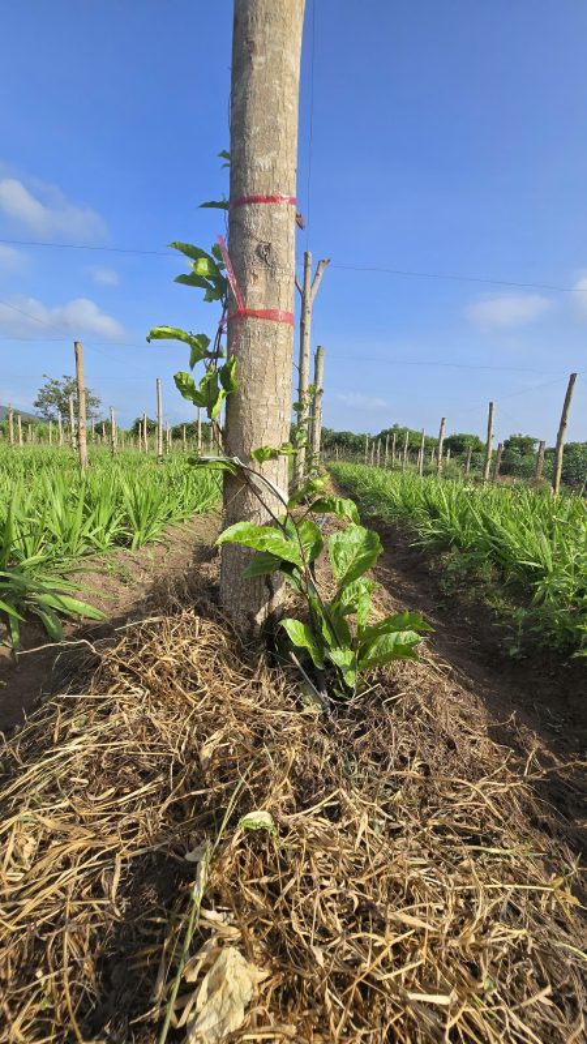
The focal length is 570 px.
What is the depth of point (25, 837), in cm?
96.3
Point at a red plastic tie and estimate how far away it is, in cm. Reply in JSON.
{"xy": [240, 299], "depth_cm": 122.2}
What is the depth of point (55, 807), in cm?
99.4
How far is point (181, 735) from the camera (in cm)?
109.1
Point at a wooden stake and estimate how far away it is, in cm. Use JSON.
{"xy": [304, 355], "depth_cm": 398.3}
